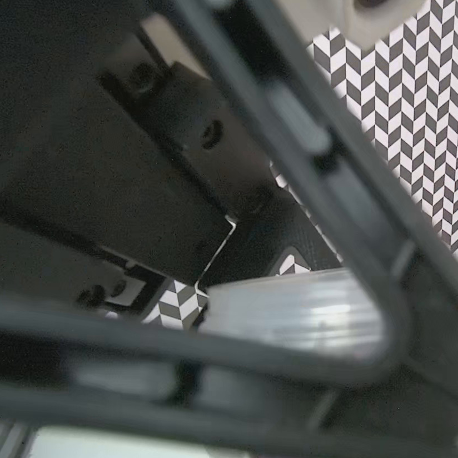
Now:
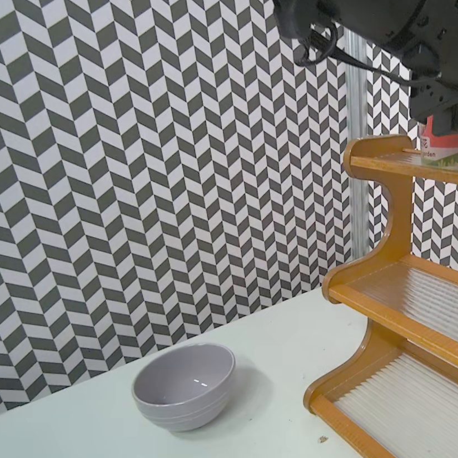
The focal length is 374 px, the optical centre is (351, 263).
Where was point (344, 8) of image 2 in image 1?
moved
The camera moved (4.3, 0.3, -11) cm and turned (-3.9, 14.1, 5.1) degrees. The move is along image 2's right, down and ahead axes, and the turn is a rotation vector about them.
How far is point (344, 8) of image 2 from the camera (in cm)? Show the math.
Same point in image 1: it moved, so can't triangulate
Estimated depth ≈ 17.3 cm
